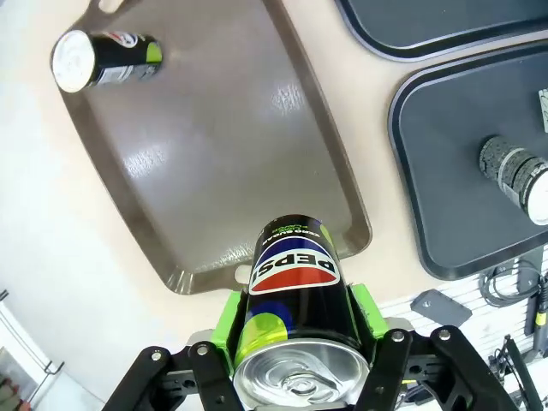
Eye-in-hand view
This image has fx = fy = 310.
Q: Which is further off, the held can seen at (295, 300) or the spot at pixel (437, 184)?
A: The spot at pixel (437, 184).
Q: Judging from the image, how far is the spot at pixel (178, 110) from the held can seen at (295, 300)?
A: Roughly 11.2 inches.
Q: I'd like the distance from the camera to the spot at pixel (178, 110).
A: Roughly 12.5 inches.
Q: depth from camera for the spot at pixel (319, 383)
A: Roughly 3.9 inches.
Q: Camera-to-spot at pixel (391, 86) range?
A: Roughly 11.0 inches.
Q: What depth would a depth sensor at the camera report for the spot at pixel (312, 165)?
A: Roughly 13.0 inches.
